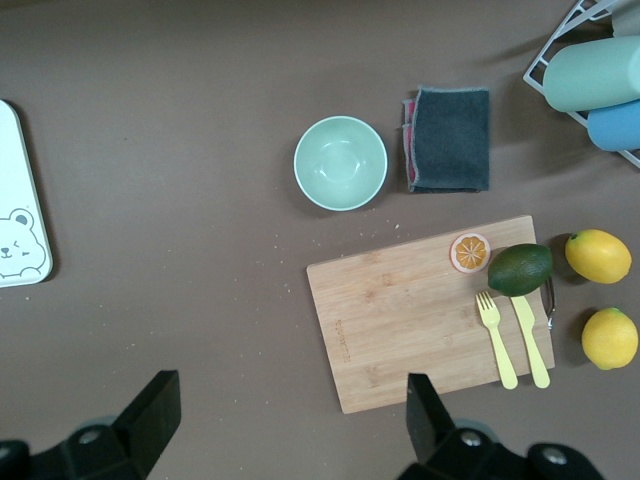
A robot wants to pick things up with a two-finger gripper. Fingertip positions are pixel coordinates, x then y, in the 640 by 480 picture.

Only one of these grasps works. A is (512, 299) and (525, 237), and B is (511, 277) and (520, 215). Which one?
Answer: A

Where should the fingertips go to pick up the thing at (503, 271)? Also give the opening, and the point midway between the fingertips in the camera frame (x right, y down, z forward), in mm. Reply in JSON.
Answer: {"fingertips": [[500, 297], [531, 237]], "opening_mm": 90, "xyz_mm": [261, 36, 521]}

